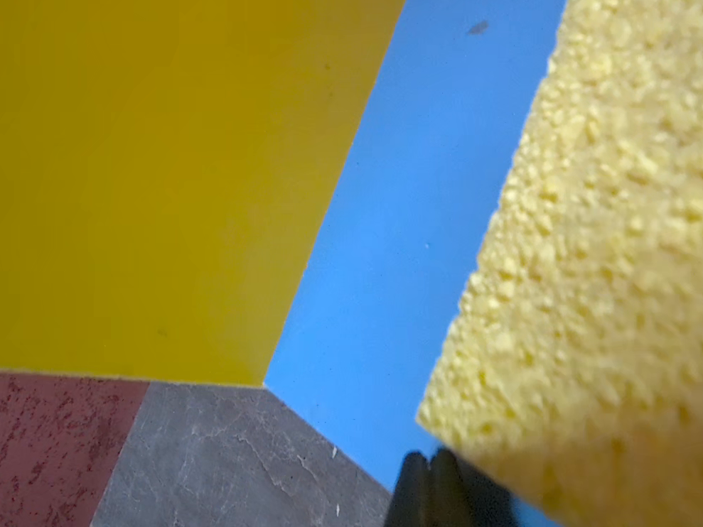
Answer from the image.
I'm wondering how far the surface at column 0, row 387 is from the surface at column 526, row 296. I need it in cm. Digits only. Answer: 52.1
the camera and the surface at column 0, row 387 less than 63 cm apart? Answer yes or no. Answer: yes
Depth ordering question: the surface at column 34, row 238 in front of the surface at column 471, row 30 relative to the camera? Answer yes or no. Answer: yes
